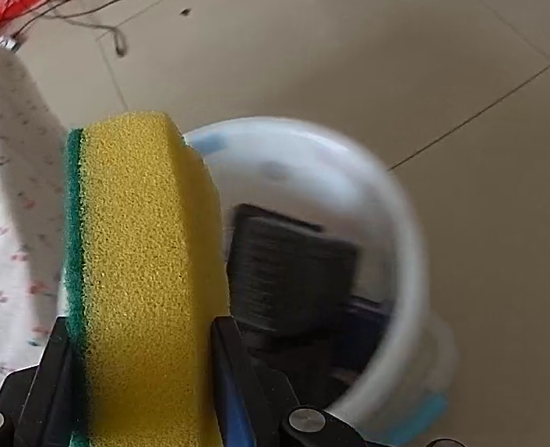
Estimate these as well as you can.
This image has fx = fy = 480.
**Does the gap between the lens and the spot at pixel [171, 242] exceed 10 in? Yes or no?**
no

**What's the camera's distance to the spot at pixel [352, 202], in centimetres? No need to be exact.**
About 28 cm from the camera.

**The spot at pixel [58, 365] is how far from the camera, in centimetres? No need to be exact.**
Maybe 9 cm.

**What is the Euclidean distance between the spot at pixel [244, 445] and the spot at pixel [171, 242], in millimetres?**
approx 47 mm

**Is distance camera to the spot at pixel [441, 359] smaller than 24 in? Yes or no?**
yes

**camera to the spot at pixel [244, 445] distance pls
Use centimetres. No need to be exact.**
Around 8 cm.

